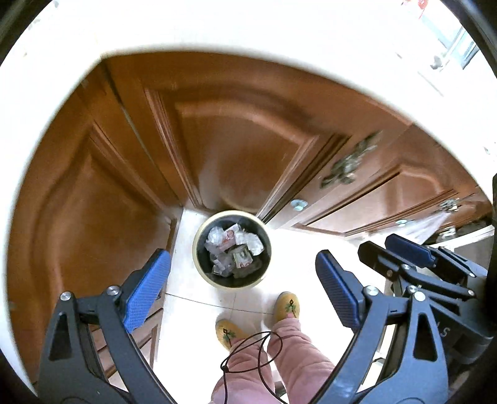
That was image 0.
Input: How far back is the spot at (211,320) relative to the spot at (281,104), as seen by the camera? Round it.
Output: 21 inches
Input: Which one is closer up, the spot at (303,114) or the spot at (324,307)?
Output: the spot at (303,114)
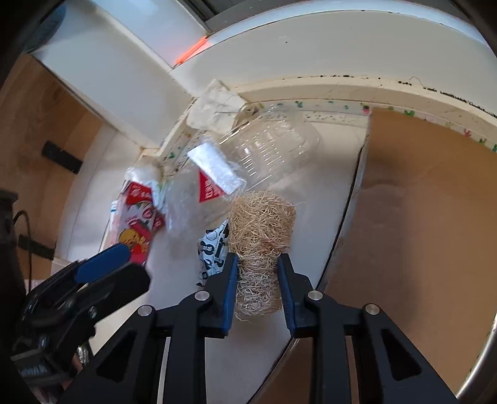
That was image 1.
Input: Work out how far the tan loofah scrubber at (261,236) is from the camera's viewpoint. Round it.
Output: 5 inches
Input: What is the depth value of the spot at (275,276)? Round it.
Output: 5 inches
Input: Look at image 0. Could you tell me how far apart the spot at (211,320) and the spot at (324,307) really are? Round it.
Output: 22 inches
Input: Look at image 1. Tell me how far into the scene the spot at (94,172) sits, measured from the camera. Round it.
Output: 11 inches
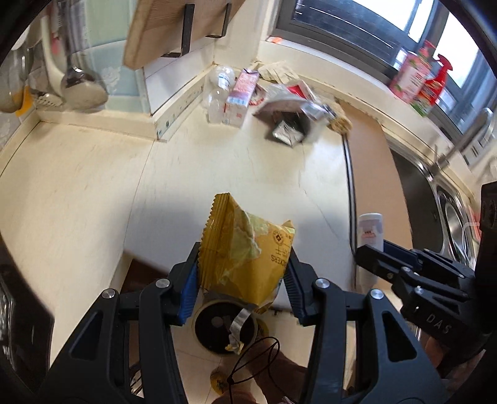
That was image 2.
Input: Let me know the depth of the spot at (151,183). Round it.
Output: 11 inches
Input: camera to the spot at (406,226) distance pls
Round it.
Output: 12 inches
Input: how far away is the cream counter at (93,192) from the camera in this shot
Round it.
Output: 10 inches
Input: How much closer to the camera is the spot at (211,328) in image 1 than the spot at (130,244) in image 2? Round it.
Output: 7 inches
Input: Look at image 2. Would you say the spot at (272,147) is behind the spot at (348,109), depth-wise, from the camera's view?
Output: no
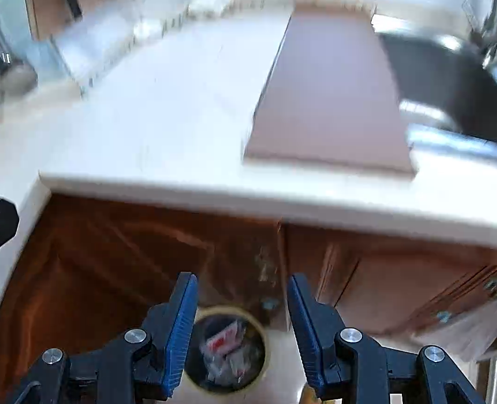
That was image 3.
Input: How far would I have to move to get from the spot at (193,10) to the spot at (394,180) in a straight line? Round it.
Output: 29 inches
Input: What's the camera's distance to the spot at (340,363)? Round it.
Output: 3 inches
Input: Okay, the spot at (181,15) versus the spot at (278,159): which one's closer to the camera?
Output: the spot at (278,159)
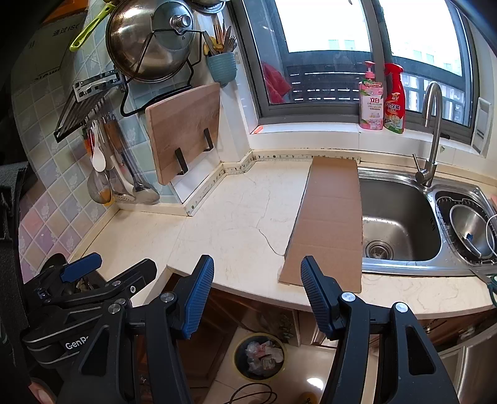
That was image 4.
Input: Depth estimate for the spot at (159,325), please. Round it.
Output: 3 inches
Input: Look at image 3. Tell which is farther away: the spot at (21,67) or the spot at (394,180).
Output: the spot at (21,67)
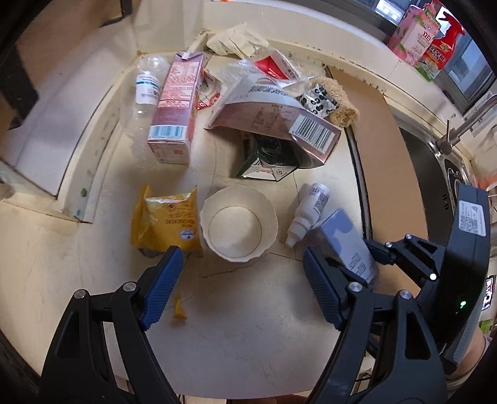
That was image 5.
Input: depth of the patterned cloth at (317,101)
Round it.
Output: 10 inches
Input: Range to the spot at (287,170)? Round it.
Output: 8 inches
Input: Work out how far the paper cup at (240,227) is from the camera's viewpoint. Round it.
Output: 8 inches
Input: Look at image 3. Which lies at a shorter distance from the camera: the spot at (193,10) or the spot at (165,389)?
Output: the spot at (165,389)
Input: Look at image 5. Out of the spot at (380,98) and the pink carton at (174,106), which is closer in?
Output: the pink carton at (174,106)
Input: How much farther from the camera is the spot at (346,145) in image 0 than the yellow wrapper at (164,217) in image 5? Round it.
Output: 4 inches
